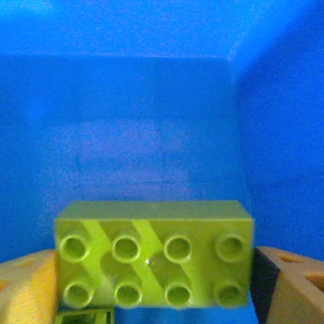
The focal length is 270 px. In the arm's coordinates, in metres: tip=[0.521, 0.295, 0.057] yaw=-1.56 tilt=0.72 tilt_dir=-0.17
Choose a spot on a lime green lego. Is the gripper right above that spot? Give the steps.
Lime green lego: at (154, 253)
Spot straight below the gripper: (156, 262)
Error right in the image ≈ -0.002 m
Error up in the image ≈ 0.004 m
Image right, in the arm's axes = (cos(yaw), sin(yaw)) = (cos(-1.56), sin(-1.56)) = (0.011, -1.000)
Image up, in the arm's axes = (-sin(yaw), cos(yaw)) = (1.000, 0.011)
Move = error right · image right + error up · image up = -0.002 · (0.011, -1.000) + 0.004 · (1.000, 0.011) = (0.004, 0.002) m
New position = tip + move = (0.521, 0.295) + (0.004, 0.002) = (0.525, 0.297) m
Distance to move = √(0.004² + 0.002²) = 0.004 m
Lined up (within 0.02 m)? 0.004 < 0.02, so yes
